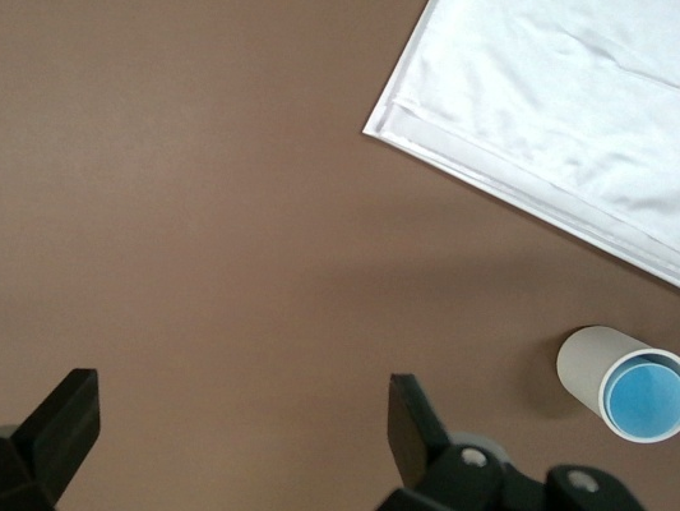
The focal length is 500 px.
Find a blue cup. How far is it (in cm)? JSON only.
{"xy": [642, 392], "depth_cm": 47.6}
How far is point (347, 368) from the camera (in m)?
0.562
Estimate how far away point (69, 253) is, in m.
0.554
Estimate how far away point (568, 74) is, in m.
0.530
